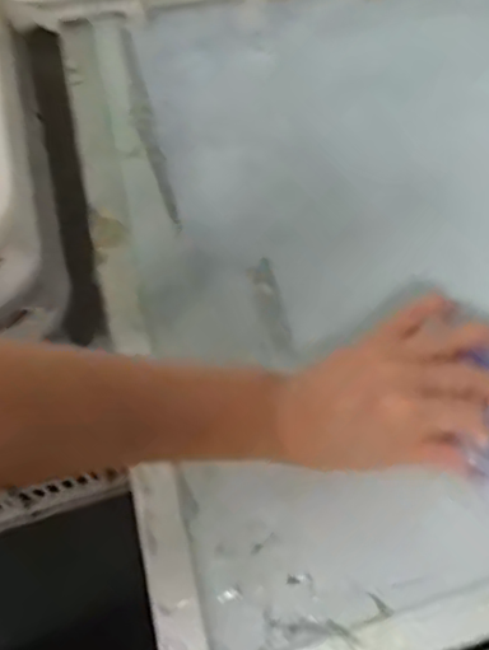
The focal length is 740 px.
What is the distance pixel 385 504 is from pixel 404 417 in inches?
2.59

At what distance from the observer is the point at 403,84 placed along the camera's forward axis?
21.87 inches

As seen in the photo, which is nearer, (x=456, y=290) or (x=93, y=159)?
(x=456, y=290)

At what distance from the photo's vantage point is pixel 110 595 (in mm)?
575

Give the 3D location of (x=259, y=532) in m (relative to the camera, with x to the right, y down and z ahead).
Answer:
(0.010, 0.116, 0.439)

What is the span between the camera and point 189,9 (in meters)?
0.631

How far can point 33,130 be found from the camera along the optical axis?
61.6 cm

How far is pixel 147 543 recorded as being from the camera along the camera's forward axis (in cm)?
43.7

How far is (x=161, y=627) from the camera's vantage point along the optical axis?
1.381 feet

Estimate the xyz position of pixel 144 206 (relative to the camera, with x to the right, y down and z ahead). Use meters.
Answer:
(-0.071, -0.086, 0.535)

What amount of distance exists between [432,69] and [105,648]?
49.0 cm

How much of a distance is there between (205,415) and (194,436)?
0.013m

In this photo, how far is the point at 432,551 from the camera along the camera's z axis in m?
0.423

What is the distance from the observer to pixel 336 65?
577mm

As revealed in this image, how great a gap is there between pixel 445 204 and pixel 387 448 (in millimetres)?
203

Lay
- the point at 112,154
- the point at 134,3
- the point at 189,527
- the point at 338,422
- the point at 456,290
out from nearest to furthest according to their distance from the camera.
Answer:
the point at 338,422, the point at 189,527, the point at 456,290, the point at 112,154, the point at 134,3

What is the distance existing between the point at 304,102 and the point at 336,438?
28.9cm

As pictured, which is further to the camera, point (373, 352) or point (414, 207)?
point (414, 207)

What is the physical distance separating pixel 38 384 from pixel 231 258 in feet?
0.658

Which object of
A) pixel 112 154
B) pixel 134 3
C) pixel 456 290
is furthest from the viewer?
pixel 134 3

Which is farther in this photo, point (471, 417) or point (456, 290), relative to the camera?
point (456, 290)

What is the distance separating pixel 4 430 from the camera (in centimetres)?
34.1

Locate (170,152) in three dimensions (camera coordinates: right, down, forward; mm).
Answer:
(-56, -132, 558)
